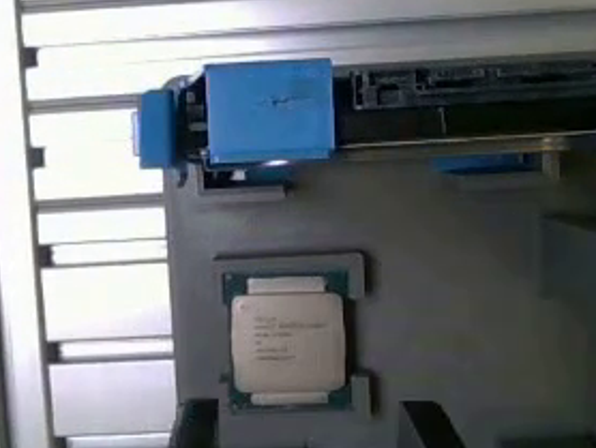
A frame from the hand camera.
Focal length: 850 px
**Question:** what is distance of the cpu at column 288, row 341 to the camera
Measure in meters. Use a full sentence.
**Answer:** From where the picture was taken, the cpu at column 288, row 341 is about 0.319 meters away.

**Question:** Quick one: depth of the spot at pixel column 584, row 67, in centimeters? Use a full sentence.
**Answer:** The spot at pixel column 584, row 67 lies at roughly 17.8 centimeters from the camera.

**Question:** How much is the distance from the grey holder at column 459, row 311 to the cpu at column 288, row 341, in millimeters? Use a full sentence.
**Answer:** The estimated distance from the cpu at column 288, row 341 to the grey holder at column 459, row 311 is 68 millimeters.

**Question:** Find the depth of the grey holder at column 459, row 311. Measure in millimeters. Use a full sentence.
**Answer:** Seen from the camera, the grey holder at column 459, row 311 lies at a depth of 333 millimeters.

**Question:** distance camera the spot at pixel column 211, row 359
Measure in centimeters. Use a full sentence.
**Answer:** Relative to the camera, the spot at pixel column 211, row 359 sits at a depth of 33.1 centimeters.

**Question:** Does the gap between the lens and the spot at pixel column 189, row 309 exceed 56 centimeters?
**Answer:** No

